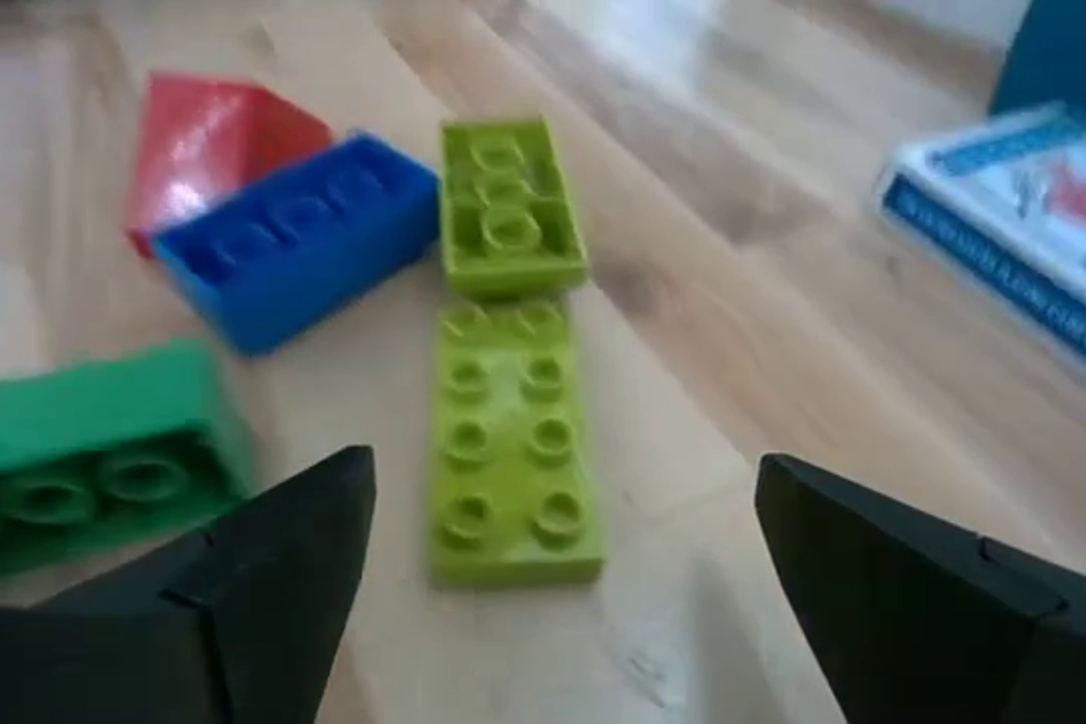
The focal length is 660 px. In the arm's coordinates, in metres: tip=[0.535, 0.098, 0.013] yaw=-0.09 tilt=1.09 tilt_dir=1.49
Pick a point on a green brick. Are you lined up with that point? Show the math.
Green brick: pixel (45, 463)
Spot straight below the gripper: (567, 520)
Error right in the image: about -0.090 m
Error up in the image: about 0.002 m
Image right, in the arm's axes = (cos(yaw), sin(yaw)) = (cos(-0.09), sin(-0.09)) = (0.996, -0.090)
Image up, in the arm's axes = (-sin(yaw), cos(yaw)) = (0.090, 0.996)
Move = error right * image right + error up * image up = -0.090 * (0.996, -0.090) + 0.002 * (0.090, 0.996) = (-0.089, 0.010) m
Goal = tip + move = (0.535, 0.098) + (-0.089, 0.010) = (0.446, 0.108) m
Length of the move = sqrt((-0.089)^2 + 0.010^2) = 0.090 m
Lined up (within 0.02 m)? 0.090 >= 0.02, so no
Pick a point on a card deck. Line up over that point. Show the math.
Card deck: pixel (1050, 202)
Spot straight below the gripper: (567, 520)
Error right in the image: about 0.130 m
Error up in the image: about 0.085 m
Image right, in the arm's axes = (cos(yaw), sin(yaw)) = (cos(-0.09), sin(-0.09)) = (0.996, -0.090)
Image up, in the arm's axes = (-sin(yaw), cos(yaw)) = (0.090, 0.996)
Move = error right * image right + error up * image up = 0.130 * (0.996, -0.090) + 0.085 * (0.090, 0.996) = (0.137, 0.073) m
Goal = tip + move = (0.535, 0.098) + (0.137, 0.073) = (0.672, 0.171) m
Length of the move = sqrt(0.137^2 + 0.073^2) = 0.155 m
Lined up before moving (within 0.02 m)? 0.155 >= 0.02, so no
